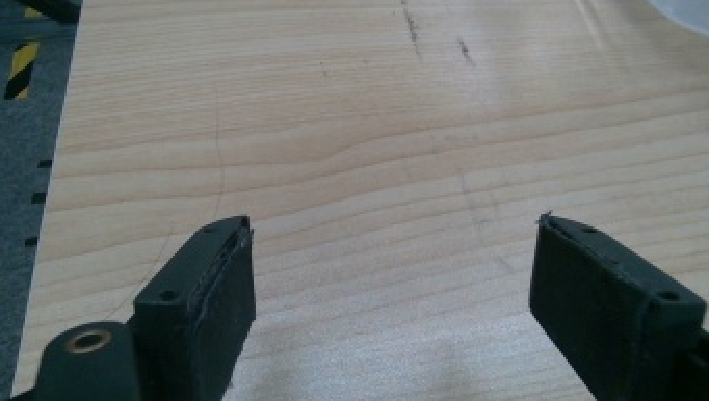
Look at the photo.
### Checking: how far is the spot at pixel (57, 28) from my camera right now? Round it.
About 120 cm from the camera.

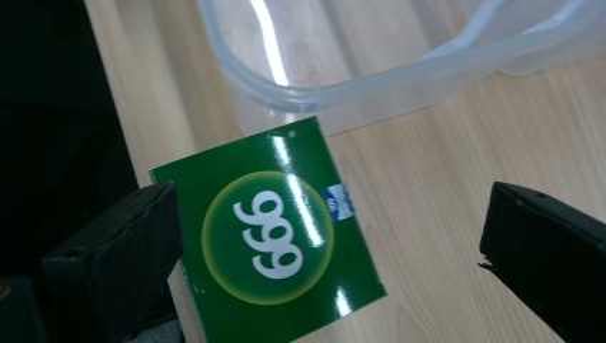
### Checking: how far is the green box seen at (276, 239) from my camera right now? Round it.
About 13 cm from the camera.

